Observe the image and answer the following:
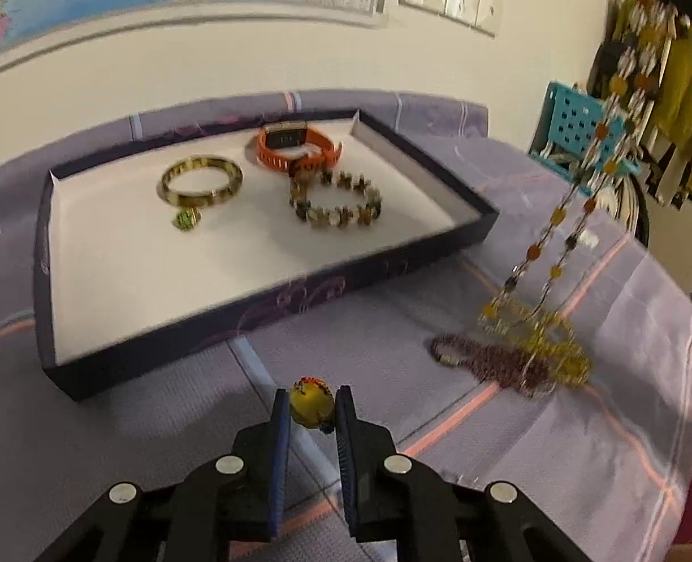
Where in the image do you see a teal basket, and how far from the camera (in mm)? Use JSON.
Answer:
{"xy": [571, 115], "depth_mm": 676}

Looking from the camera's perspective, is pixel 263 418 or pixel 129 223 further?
pixel 129 223

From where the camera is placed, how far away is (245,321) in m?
0.155

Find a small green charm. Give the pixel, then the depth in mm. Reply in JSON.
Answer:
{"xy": [186, 219], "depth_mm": 201}

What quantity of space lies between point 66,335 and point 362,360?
15.6 cm

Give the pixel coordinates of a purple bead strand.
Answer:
(489, 361)

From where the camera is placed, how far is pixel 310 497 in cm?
11.4

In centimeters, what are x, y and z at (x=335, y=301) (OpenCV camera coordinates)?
(-0.6, 1.1, 19.1)

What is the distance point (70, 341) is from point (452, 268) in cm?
23.9

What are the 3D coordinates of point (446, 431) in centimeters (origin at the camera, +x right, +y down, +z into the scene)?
(4.8, 6.8, 14.5)

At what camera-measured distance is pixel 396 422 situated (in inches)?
5.72

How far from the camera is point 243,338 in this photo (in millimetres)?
162

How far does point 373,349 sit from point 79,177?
25.1cm

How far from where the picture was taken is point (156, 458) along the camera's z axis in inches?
4.35

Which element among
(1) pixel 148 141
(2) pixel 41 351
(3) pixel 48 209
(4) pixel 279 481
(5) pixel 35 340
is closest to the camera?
(4) pixel 279 481

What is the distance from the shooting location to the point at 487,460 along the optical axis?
0.137m

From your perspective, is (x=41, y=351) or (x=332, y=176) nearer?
(x=41, y=351)

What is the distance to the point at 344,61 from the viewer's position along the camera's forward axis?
0.372 meters

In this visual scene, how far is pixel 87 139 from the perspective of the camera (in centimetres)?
23.4

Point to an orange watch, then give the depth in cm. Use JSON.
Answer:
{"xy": [294, 144], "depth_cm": 29.6}

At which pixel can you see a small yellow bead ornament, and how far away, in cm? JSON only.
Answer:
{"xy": [310, 407], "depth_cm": 11.9}

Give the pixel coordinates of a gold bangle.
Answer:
[201,182]

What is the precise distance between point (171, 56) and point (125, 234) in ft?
0.655
